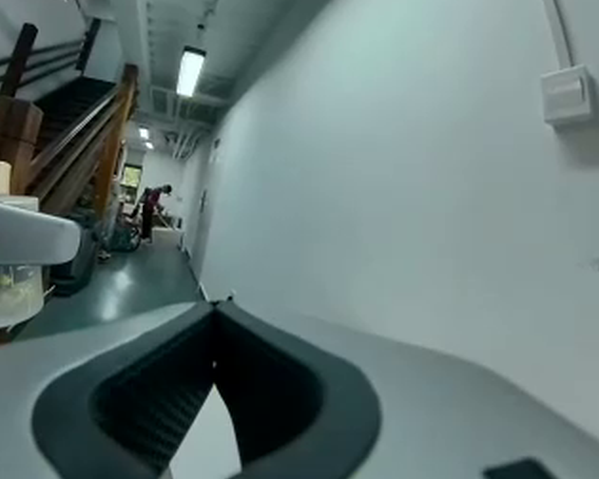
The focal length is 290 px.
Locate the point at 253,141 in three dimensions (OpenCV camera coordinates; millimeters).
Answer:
(-326, -731, 2073)

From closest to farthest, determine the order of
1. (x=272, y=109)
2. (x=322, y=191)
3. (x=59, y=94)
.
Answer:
(x=322, y=191), (x=272, y=109), (x=59, y=94)

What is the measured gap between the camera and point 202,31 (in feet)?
6.563

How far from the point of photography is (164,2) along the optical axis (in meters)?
1.587

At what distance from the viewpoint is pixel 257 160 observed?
1952 mm

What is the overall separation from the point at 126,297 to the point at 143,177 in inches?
70.58

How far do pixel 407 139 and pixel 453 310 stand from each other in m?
0.458

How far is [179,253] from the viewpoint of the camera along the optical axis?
12.473 feet

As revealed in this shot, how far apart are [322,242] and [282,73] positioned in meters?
1.230

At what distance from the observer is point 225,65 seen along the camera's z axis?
103.19 inches

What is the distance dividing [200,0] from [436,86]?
6.533 feet

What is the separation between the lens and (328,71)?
1200 millimetres

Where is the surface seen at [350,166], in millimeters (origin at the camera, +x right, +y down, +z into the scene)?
(191, -255, 1040)

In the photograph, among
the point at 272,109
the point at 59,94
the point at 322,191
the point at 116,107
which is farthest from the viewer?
the point at 59,94

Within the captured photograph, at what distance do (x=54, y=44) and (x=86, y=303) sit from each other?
3318 millimetres

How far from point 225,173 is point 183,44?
1.424 metres

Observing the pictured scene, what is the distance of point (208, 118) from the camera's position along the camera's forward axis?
11.362 feet

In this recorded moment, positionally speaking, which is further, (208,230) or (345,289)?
(208,230)

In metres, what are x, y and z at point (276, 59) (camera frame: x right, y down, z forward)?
(-0.109, -1.290, 1.830)

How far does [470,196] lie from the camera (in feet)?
2.089

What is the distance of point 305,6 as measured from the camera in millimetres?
1432

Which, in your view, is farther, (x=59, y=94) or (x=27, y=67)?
(x=59, y=94)

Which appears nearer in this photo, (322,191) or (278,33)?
(322,191)
